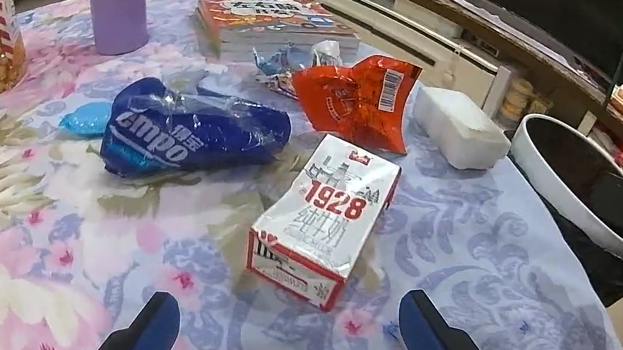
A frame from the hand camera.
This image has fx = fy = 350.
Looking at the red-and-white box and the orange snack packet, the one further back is the orange snack packet.
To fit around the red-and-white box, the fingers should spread 4.4 cm.
